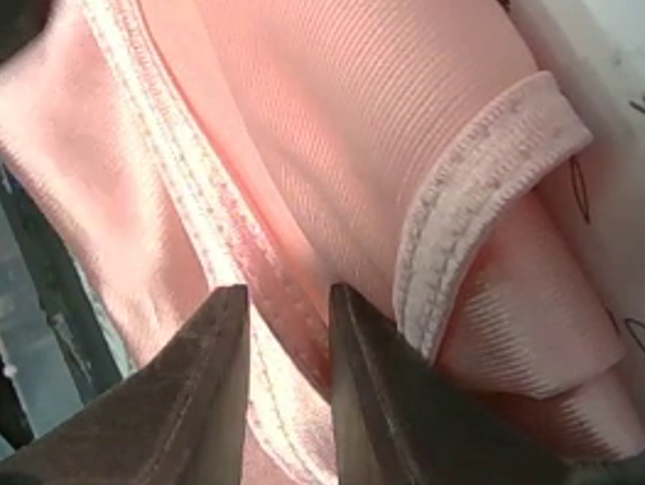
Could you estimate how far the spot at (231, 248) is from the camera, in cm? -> 16.4 cm
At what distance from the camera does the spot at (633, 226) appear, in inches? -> 3.7 in
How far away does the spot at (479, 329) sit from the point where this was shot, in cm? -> 10.8 cm
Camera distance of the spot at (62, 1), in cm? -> 19.2 cm
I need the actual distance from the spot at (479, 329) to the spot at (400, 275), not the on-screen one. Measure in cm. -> 1.1 cm
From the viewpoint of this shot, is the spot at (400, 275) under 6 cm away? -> No
